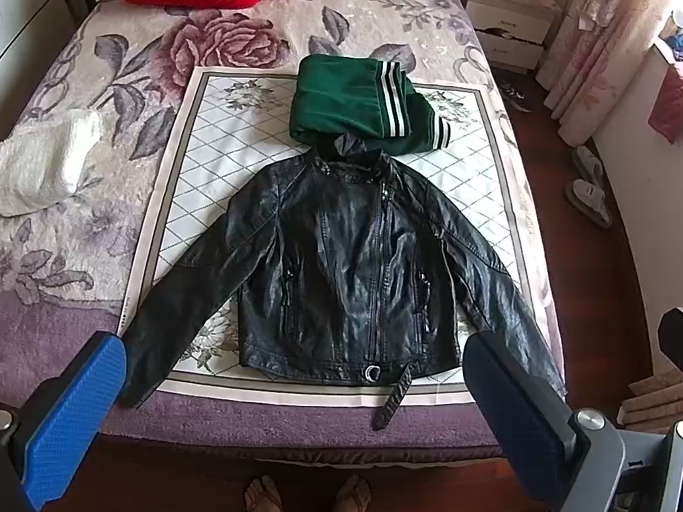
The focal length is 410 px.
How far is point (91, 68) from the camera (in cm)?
88.4
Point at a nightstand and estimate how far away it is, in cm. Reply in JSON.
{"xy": [509, 16], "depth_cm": 109.7}
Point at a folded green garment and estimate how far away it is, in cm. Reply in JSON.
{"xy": [356, 101], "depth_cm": 77.7}
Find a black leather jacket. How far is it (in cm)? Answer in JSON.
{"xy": [350, 267], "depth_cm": 66.3}
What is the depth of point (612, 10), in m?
0.757
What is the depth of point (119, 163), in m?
0.749
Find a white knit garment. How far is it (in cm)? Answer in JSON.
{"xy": [45, 161], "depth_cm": 68.6}
